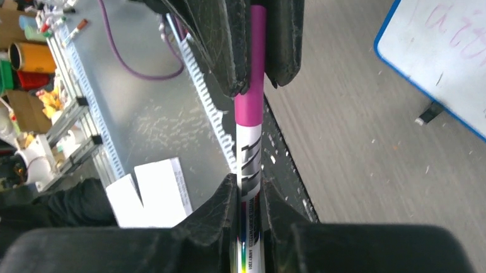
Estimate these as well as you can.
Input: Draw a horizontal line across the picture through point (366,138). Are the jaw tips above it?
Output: No
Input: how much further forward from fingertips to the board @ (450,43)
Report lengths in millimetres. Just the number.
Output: 164
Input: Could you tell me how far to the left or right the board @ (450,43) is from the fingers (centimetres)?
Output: 19.4 to the right
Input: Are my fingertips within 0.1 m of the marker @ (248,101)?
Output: Yes
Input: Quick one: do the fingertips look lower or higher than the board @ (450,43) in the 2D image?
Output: Lower
